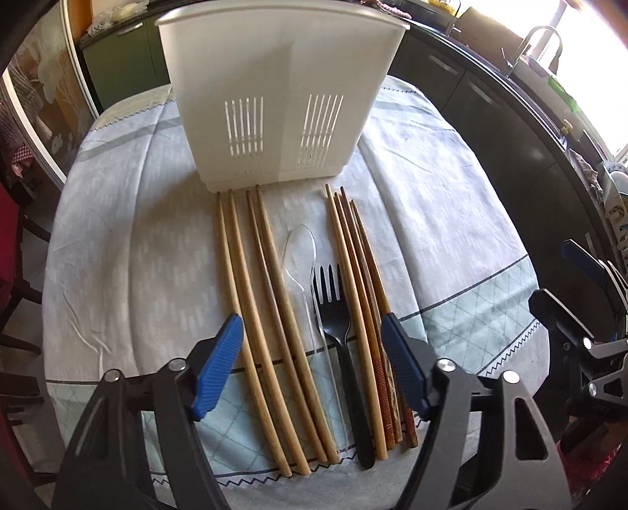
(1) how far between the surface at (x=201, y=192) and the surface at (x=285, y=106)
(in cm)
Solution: Roughly 11.3 cm
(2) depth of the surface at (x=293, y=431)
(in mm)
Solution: Roughly 136 mm
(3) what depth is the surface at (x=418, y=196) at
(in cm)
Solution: Roughly 23.5 cm
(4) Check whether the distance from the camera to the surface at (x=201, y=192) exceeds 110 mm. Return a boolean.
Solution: True
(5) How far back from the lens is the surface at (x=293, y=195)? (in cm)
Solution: Roughly 21.1 cm
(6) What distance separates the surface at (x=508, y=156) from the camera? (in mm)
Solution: Roughly 528 mm
